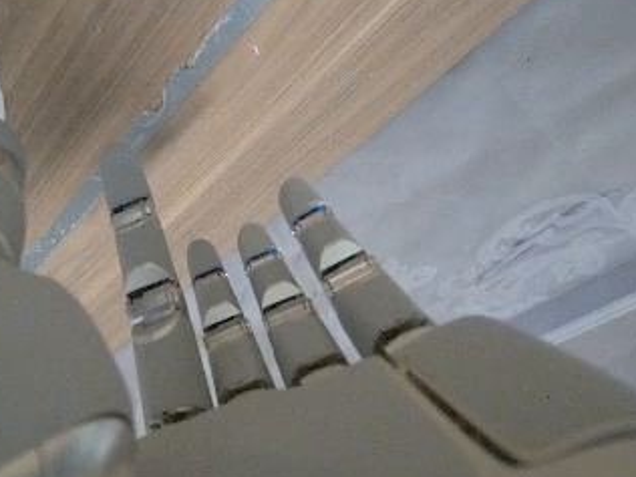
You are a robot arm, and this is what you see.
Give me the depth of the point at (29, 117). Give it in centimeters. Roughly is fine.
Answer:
16 centimeters
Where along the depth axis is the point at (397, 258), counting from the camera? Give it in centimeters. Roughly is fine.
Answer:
43 centimeters
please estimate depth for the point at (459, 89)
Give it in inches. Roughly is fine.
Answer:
17 inches
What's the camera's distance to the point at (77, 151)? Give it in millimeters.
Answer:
193 millimeters
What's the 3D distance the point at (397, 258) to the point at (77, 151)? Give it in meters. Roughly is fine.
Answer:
0.30 meters
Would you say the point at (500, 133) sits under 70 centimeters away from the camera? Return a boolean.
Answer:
True
